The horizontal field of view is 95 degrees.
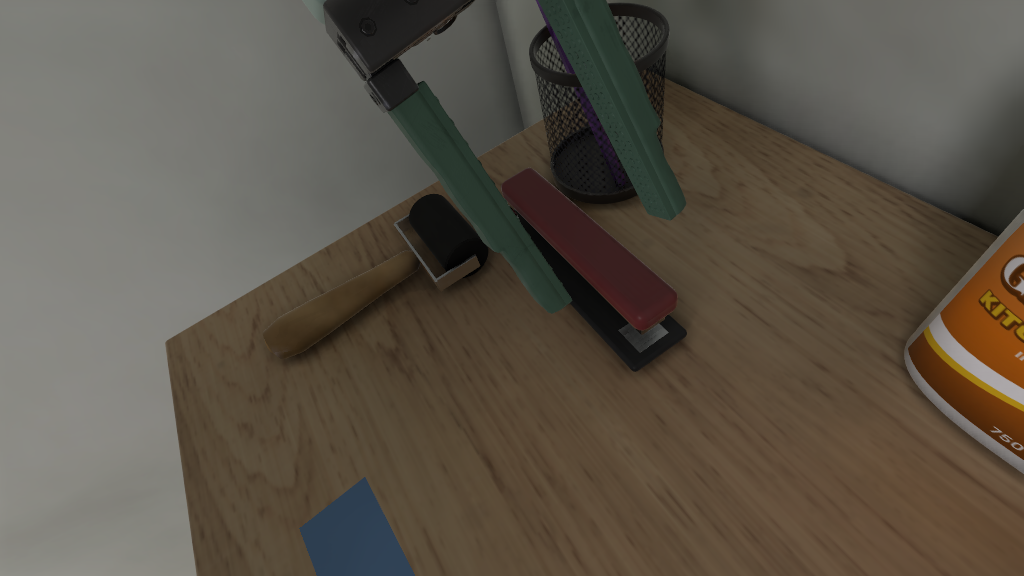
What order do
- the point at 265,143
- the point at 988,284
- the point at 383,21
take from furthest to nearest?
the point at 265,143, the point at 988,284, the point at 383,21

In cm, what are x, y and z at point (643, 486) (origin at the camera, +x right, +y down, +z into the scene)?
(6.2, 9.3, 22.2)

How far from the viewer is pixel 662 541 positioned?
0.207 m

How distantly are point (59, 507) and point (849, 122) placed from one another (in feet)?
3.501

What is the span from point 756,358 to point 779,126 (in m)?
0.191

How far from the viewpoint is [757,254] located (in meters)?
0.283

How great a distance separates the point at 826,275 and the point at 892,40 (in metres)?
0.128

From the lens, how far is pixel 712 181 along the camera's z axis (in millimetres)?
325

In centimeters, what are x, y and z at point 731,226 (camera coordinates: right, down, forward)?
(13.9, -3.9, 29.9)

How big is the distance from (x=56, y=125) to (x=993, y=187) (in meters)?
0.711

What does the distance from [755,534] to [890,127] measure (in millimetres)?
242

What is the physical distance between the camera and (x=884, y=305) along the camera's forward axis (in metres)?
0.248

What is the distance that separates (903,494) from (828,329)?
81 millimetres

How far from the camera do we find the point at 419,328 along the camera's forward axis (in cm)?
30.5

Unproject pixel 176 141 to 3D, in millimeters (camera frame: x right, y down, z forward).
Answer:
(-354, -155, 500)

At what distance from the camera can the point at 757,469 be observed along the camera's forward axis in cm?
21.6

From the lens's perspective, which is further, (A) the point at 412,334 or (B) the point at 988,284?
(A) the point at 412,334

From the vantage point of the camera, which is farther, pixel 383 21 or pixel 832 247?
pixel 832 247

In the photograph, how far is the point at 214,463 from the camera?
279 mm

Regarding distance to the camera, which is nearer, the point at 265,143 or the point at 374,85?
the point at 374,85

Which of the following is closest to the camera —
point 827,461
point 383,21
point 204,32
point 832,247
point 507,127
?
point 383,21

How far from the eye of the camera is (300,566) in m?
0.234

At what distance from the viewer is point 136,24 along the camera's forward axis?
42.8 cm
